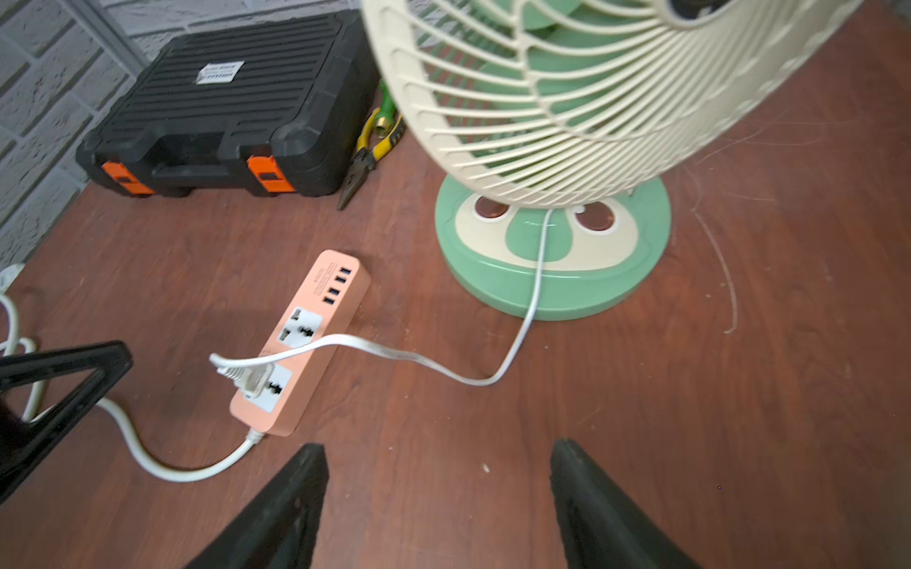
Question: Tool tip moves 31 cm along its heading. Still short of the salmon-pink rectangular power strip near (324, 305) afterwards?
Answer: No

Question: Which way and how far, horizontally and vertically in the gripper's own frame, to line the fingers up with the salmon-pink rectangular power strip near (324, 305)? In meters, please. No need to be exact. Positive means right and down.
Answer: [-0.11, 0.07]

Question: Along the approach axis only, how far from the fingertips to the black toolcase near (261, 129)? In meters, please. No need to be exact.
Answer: 0.33

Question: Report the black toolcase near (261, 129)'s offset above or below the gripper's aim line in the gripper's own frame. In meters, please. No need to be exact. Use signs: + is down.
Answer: -0.07

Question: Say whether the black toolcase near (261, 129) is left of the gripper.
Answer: Yes

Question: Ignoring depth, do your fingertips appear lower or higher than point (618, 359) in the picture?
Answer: Lower

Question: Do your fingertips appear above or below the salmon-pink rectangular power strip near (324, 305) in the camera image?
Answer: Below

